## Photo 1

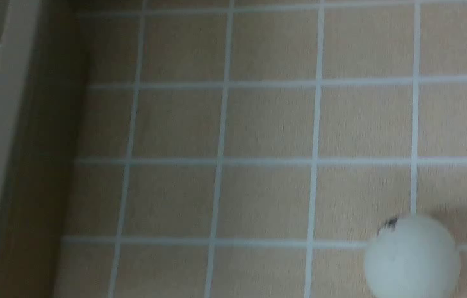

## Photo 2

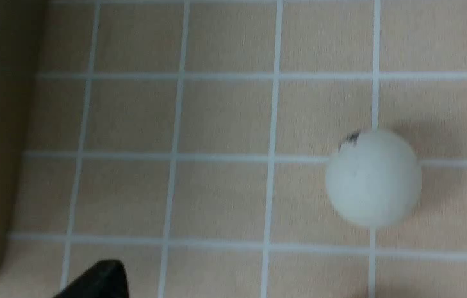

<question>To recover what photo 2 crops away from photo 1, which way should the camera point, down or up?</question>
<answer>up</answer>
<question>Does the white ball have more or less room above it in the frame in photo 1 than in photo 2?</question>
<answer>more</answer>
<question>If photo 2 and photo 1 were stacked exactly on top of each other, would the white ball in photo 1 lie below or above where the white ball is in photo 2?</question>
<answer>below</answer>
